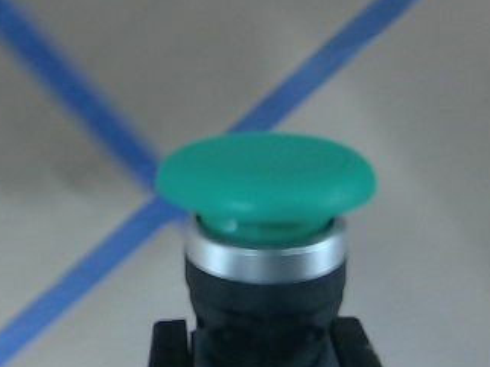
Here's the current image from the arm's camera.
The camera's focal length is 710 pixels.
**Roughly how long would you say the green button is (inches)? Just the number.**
1.7

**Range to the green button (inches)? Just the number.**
5.1

